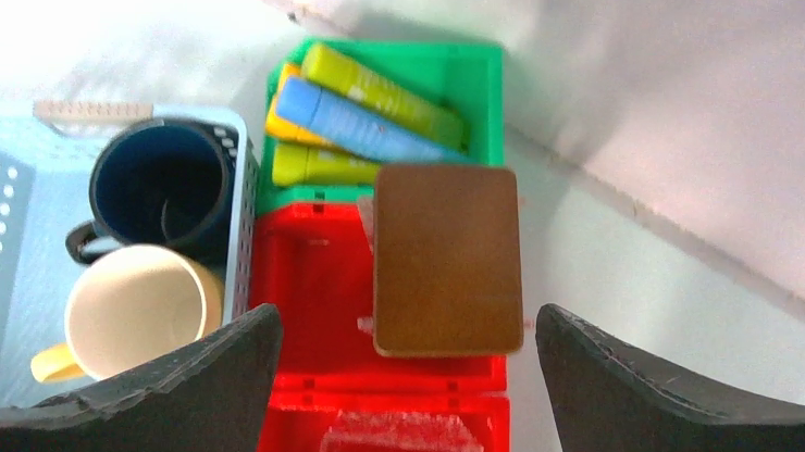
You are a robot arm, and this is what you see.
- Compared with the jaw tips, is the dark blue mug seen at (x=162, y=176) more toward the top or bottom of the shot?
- Top
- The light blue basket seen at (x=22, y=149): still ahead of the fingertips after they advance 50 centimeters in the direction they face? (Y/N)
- N
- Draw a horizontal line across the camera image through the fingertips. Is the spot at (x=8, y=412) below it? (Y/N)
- Y
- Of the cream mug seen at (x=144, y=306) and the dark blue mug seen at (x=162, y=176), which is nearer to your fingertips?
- The cream mug
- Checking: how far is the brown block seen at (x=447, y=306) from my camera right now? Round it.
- 18 centimeters
